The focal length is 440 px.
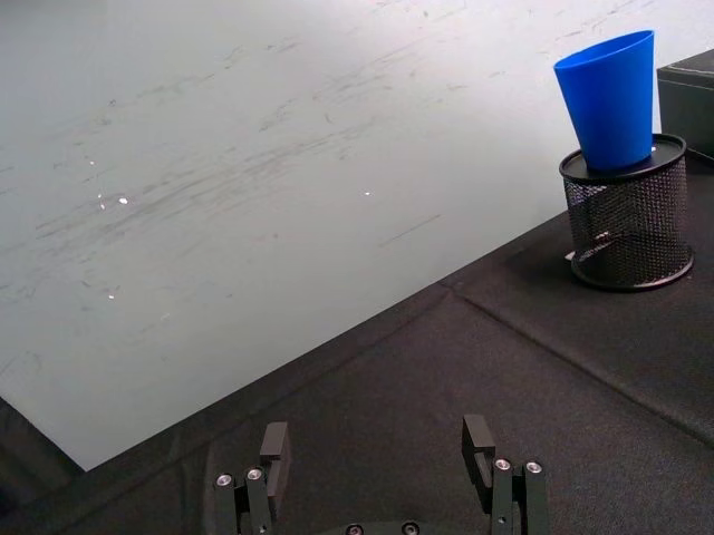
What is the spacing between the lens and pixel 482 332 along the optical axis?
1.211ft

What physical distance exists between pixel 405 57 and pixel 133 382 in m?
0.653

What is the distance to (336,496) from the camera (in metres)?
0.282

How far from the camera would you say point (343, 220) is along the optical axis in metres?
0.704

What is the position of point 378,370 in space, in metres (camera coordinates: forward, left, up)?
(0.376, -0.017, -0.094)

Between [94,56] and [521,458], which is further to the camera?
[94,56]

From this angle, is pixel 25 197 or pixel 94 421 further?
pixel 94 421

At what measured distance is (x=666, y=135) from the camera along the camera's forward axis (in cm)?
33.0

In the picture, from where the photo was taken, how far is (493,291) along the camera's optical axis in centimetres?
41.5

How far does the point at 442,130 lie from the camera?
2.316 ft

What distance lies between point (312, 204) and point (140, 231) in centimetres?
25.1

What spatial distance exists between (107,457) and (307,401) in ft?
1.758

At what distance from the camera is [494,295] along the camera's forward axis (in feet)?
1.335

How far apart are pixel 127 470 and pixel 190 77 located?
1.543 ft

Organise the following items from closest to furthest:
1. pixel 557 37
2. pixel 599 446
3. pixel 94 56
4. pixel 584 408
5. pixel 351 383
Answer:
pixel 599 446 < pixel 584 408 < pixel 351 383 < pixel 94 56 < pixel 557 37

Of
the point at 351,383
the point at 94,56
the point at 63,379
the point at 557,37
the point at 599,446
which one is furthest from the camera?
the point at 557,37

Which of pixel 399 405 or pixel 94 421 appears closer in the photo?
pixel 399 405

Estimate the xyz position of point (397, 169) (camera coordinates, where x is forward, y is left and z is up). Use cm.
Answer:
(70.5, -6.2, 14.5)

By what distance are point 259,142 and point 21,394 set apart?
0.510 m

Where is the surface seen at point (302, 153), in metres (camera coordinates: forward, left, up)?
(0.652, 0.083, 0.159)

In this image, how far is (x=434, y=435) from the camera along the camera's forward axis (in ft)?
0.968

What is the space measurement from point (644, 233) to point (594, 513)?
0.202 m

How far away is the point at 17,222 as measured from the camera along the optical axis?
1.876 ft
